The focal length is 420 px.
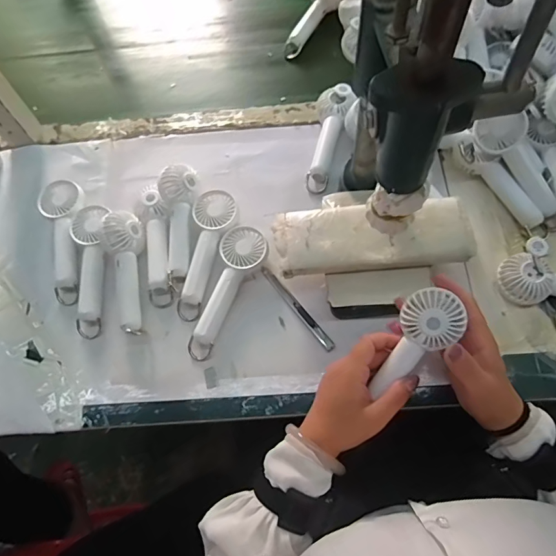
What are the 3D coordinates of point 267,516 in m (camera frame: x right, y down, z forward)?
(-0.010, 0.215, 0.371)

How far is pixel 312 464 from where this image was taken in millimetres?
380

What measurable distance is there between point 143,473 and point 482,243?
1030mm

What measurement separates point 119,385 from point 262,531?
226mm

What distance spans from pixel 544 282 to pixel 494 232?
0.088 meters

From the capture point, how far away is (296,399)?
452 mm

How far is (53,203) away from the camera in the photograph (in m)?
0.551

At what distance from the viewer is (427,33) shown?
0.252 m

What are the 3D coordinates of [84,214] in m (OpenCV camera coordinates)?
(-0.246, -0.081, 0.541)

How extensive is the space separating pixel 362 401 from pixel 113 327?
30.5cm

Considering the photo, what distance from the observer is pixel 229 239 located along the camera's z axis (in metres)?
0.511

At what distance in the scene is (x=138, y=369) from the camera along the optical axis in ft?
1.579

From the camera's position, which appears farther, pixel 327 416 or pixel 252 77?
pixel 252 77

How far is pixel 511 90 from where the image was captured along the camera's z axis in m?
0.320

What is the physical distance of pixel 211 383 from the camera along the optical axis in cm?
46.7

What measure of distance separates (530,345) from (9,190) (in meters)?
0.701

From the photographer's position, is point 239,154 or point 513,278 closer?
point 513,278

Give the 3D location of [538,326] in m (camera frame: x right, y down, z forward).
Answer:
(0.290, 0.054, 0.463)

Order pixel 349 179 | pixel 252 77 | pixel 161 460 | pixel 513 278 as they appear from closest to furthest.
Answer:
1. pixel 513 278
2. pixel 349 179
3. pixel 252 77
4. pixel 161 460

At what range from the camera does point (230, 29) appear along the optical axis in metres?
0.727

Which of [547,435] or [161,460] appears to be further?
[161,460]

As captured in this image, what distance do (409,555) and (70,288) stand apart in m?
0.456

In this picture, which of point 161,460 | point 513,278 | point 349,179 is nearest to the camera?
point 513,278
